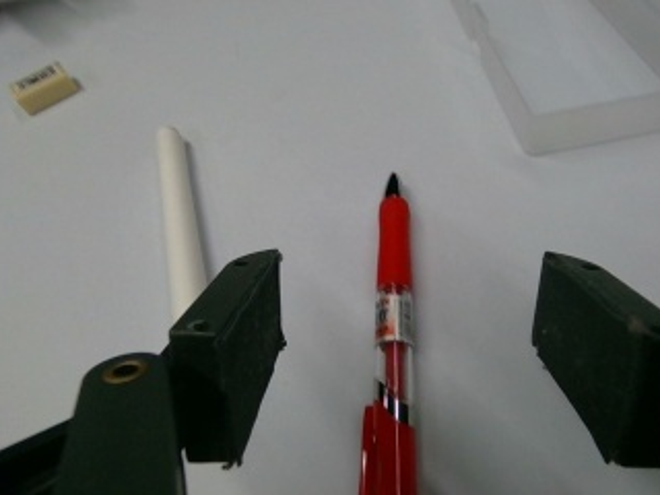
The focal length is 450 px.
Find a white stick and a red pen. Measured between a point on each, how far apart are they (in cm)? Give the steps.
White stick: pixel (178, 211), depth ~ 19.1 cm
Red pen: pixel (394, 258), depth ~ 15.2 cm
Difference across the image ~ 9.2 cm
Depth difference = 19.1 - 15.2 = 3.9 cm
Distance = sqrt(difference across the image**2 + depth difference**2) = sqrt(9.2**2 + 3.9**2) = 10.0 cm
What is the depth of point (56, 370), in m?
0.161
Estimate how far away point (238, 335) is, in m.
0.073
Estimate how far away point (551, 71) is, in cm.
21.1
